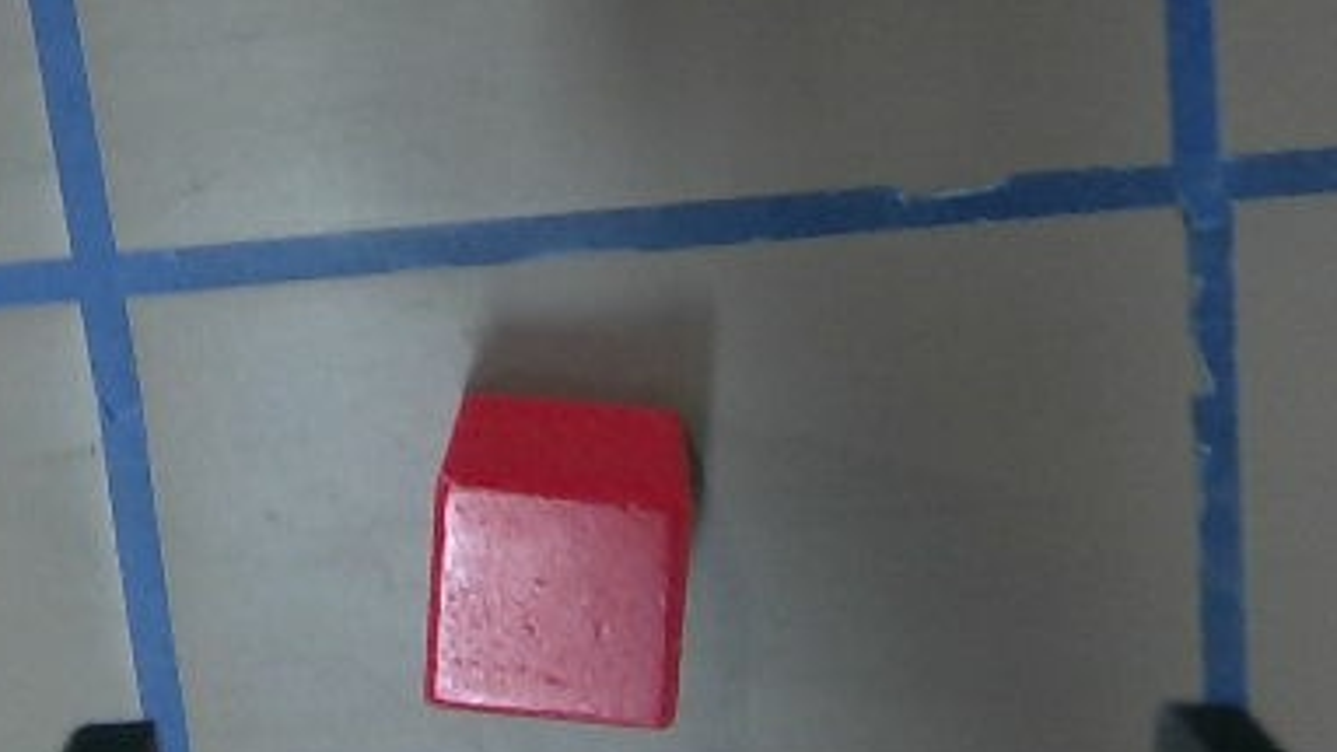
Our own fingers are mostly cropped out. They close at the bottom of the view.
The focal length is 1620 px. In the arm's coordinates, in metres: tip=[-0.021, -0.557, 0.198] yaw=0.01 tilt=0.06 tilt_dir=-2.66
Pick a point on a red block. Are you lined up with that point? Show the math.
Red block: pixel (561, 505)
Going straight down, the gripper lands at: (632, 303)
Gap right in the picture: about -0.014 m
Gap up in the picture: about -0.027 m
Picture right, in the arm's axes = (cos(yaw), sin(yaw)) = (cos(0.01), sin(0.01)) = (1.000, 0.010)
Picture up, in the arm's axes = (-sin(yaw), cos(yaw)) = (-0.010, 1.000)
Move = gap right * picture right + gap up * picture up = -0.014 * (1.000, 0.010) + (-0.027) * (-0.010, 1.000) = (-0.014, -0.027) m
Target = tip + move = (-0.021, -0.557) + (-0.014, -0.027) = (-0.035, -0.584) m
Length of the move = sqrt((-0.014)^2 + (-0.027)^2) = 0.030 m
Lined up (within 0.02 m)? 0.030 >= 0.02, so no
